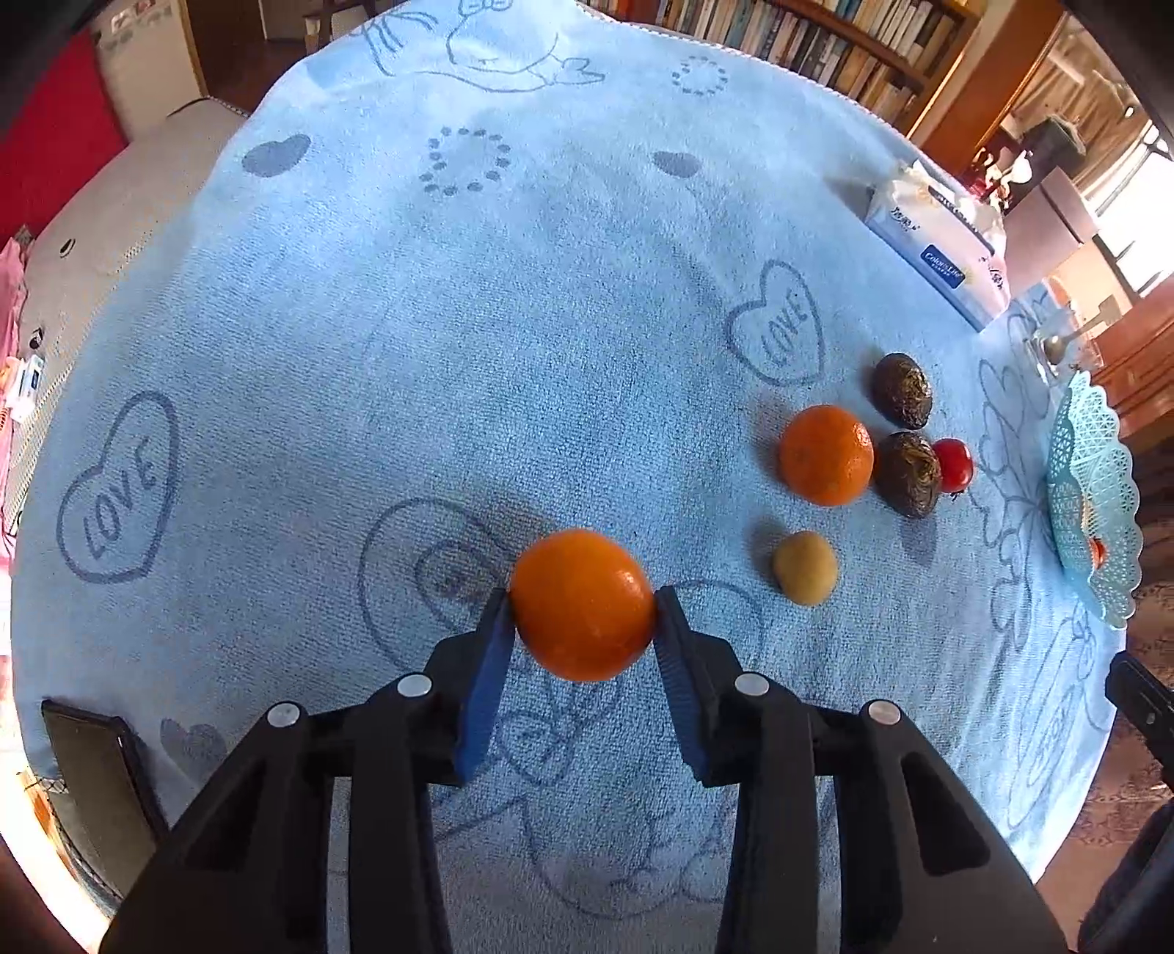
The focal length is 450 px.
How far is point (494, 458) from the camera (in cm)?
15.9
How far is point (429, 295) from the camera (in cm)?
17.0
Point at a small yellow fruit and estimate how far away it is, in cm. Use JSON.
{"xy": [805, 564], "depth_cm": 14.6}
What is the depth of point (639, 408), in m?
0.171
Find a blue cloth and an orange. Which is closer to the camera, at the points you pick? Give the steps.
Blue cloth: at (519, 269), depth ≈ 18.1 cm
Orange: at (585, 610), depth ≈ 10.6 cm
Depths: 10.6 < 18.1
Closer to the camera: orange
